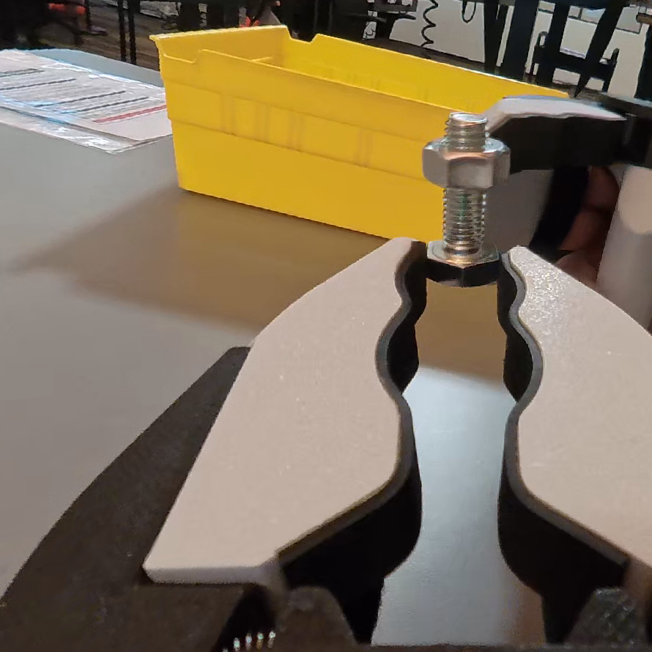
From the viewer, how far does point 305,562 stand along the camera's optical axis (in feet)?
0.226

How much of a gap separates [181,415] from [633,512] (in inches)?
2.42

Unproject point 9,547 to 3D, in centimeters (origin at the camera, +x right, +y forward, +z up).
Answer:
(-8.8, 21.0, -6.5)

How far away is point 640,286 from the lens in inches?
7.51

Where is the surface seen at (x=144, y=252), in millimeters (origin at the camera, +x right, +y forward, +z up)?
(-97, 379, 45)

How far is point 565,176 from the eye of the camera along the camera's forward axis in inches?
7.40

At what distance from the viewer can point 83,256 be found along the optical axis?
368 millimetres

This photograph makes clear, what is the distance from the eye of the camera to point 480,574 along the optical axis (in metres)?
0.199

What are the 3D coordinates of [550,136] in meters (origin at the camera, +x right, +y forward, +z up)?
(0.065, 0.155, 0.055)

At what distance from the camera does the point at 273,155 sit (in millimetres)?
411

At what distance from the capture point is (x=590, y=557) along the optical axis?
6.2cm

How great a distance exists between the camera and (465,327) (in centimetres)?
33.1

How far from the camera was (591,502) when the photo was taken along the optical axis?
6.6 cm
